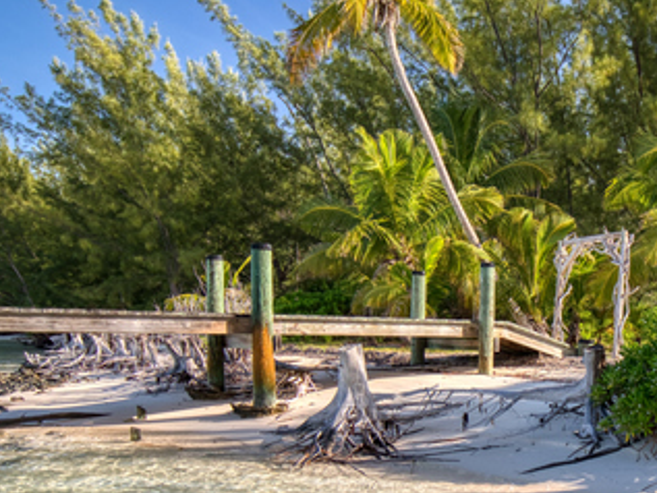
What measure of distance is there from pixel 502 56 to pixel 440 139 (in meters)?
3.89

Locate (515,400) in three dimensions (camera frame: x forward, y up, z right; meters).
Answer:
(7.84, -1.73, 2.10)

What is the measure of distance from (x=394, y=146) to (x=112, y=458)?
400 inches

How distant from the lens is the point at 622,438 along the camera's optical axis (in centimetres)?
597

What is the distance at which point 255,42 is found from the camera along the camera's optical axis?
25.7 meters

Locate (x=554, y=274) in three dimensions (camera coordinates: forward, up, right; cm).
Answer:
(1418, -56, 461)

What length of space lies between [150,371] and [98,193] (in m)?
15.9

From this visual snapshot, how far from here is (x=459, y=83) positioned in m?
21.4

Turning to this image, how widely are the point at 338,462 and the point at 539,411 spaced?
2.29 m

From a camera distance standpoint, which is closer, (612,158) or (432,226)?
(432,226)

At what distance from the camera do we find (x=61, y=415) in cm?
1008

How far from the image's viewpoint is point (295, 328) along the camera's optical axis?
9372 mm

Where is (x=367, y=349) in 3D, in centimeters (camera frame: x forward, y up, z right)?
(1575, -224, 92)

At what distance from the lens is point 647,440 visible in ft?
19.1

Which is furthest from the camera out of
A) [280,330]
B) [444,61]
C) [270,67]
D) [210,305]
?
[270,67]

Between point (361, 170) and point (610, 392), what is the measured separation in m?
10.3

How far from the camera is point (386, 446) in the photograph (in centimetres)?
692

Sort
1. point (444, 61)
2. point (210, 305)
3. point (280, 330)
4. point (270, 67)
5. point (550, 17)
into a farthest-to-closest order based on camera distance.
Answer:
point (270, 67) > point (550, 17) > point (444, 61) > point (210, 305) > point (280, 330)

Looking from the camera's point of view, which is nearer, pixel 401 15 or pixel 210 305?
pixel 210 305

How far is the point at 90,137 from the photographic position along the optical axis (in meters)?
28.0

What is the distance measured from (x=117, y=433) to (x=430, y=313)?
30.6ft

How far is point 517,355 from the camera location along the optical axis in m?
12.7

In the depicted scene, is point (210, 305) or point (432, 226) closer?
point (210, 305)
